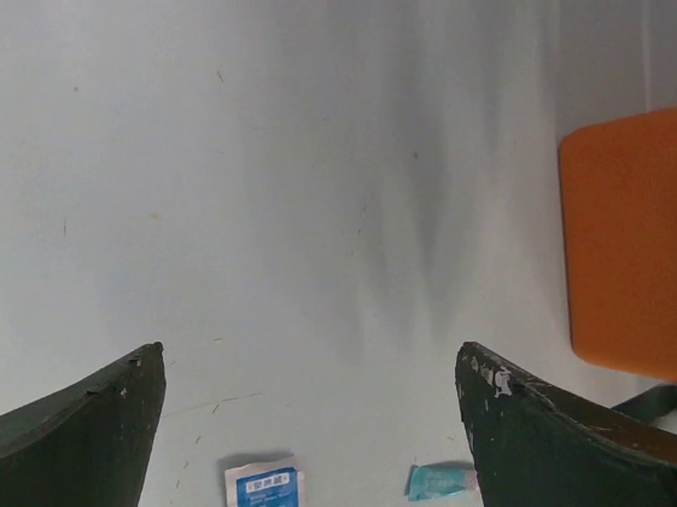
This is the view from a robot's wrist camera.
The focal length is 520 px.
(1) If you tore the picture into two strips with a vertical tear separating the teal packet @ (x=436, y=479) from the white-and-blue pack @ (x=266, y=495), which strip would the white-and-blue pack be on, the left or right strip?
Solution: left
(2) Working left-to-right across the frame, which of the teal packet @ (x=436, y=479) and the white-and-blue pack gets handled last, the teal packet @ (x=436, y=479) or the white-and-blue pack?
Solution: the teal packet
